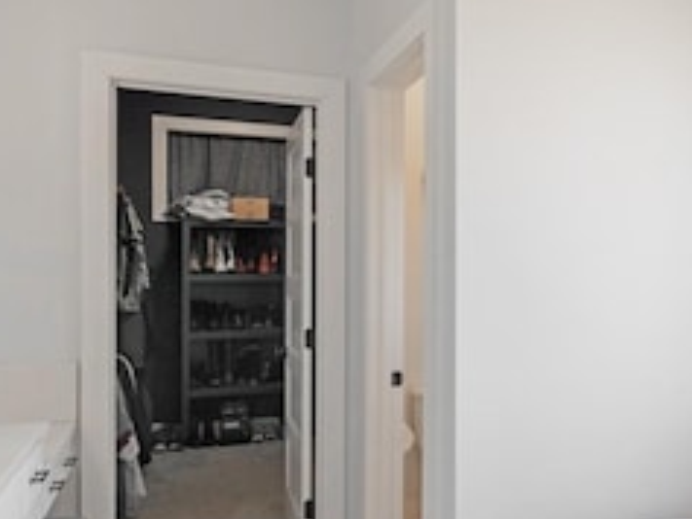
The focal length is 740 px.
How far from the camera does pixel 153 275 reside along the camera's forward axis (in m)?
5.81

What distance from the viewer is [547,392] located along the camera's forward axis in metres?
1.95

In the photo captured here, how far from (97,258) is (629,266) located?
6.21 ft

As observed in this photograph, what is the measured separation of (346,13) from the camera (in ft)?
10.4

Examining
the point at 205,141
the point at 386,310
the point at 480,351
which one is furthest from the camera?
the point at 205,141

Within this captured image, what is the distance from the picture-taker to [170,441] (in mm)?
5699

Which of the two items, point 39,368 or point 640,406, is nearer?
point 640,406

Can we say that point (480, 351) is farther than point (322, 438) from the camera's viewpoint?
No

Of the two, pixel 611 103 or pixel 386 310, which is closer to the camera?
pixel 611 103

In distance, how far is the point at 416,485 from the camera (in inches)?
142

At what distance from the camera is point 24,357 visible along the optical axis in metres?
2.91

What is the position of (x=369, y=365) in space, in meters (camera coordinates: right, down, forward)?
(0.12, 0.41, 2.81)

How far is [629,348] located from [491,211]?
1.92 ft

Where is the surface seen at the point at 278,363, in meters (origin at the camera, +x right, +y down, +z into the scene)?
(-0.42, 0.81, 5.87)

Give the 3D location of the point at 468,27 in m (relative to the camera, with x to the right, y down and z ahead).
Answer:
(0.34, -0.60, 1.94)

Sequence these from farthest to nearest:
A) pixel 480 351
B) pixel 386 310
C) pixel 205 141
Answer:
1. pixel 205 141
2. pixel 386 310
3. pixel 480 351

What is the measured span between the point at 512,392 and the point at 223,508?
273 cm

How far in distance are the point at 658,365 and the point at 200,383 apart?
4279 mm

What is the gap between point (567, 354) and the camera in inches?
77.5

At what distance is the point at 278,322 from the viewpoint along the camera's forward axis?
589cm

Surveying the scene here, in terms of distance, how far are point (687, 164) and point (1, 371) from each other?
240cm

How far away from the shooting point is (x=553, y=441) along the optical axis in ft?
6.39

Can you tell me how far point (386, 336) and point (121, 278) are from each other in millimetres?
2158
